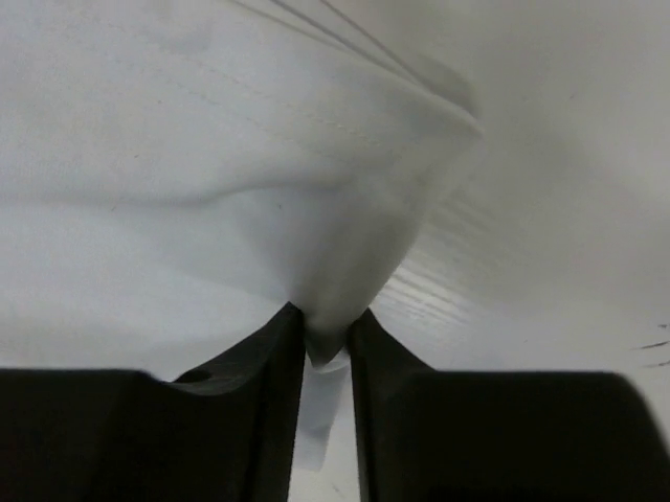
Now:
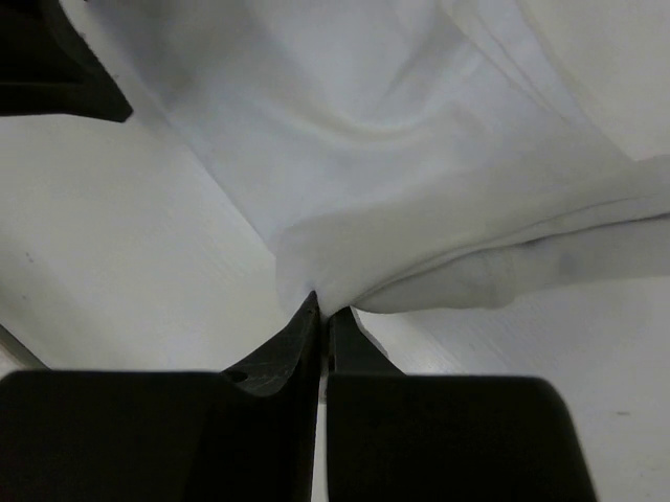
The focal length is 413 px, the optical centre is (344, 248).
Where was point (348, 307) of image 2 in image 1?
on the gripper
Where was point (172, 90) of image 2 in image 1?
out of view
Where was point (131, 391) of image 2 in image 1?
on the gripper
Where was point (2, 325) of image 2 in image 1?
out of view
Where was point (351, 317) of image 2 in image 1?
on the gripper
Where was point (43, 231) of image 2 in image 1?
out of view
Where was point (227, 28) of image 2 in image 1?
out of view
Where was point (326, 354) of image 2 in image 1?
on the gripper
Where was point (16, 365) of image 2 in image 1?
out of view
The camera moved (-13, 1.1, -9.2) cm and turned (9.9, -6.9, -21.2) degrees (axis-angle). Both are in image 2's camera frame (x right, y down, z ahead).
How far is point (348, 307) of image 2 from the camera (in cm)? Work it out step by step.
Same point in image 1: it moves with the camera, so can't triangulate
Depth ≈ 12.4 cm
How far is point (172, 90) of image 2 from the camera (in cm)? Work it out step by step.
Same point in image 1: out of view, so can't triangulate
Depth ≈ 24.9 cm
